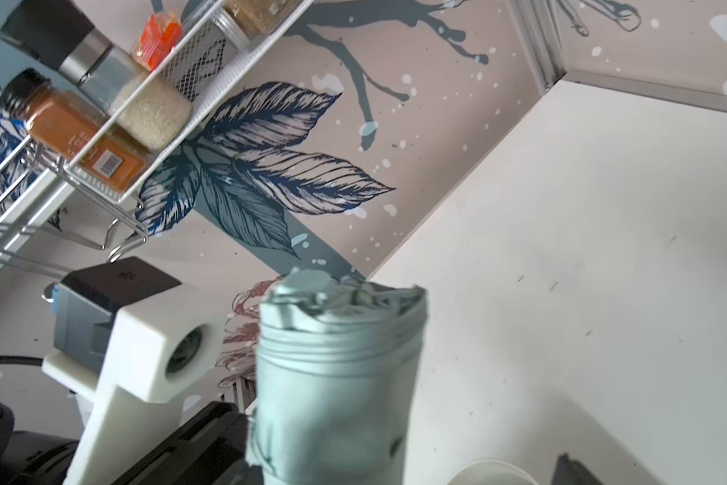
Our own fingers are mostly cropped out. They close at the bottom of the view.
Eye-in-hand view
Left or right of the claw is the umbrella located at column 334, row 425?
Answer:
Left.
